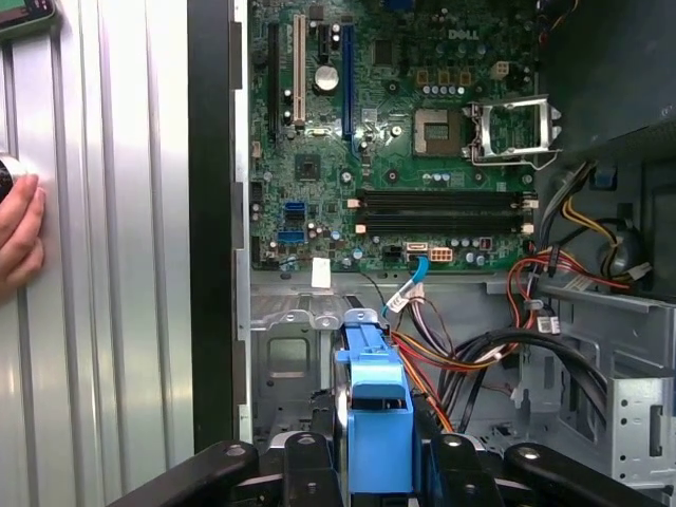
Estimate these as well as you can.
Query: Compute the depth of the point at x=654, y=371 in camera coordinates.
A) 165.6 centimeters
B) 23.4 centimeters
C) 44.9 centimeters
D) 86.2 centimeters
Result: B
Query: what depth is the point at x=167, y=463 at
A) 62.3 centimeters
B) 105.0 centimeters
C) 36.9 centimeters
Result: C
Query: So how far away from us is the point at x=391, y=158 in this picture?
A) 98.2 centimeters
B) 35.6 centimeters
C) 59.1 centimeters
D) 21.4 centimeters
Result: B
Query: How far away from the viewer does the blue carrier seen at x=374, y=408 sit?
A) 19.9 centimeters
B) 13.9 centimeters
Result: B
Query: Distance of the point at x=211, y=20 from the lens?
A) 34.7 centimeters
B) 19.1 centimeters
Result: B
